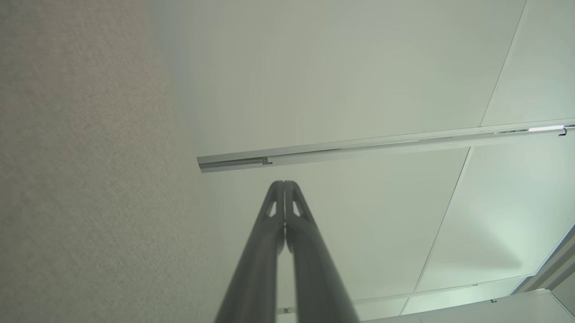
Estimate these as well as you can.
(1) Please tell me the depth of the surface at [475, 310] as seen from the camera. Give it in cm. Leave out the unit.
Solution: 140.1
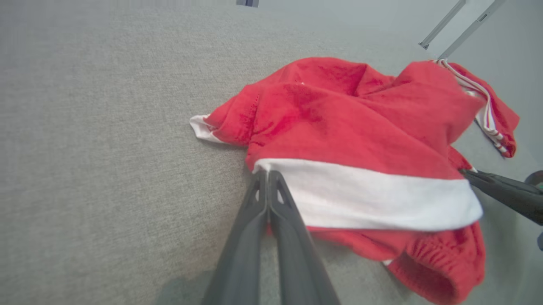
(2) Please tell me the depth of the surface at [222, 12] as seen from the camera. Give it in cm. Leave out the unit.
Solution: 25.2
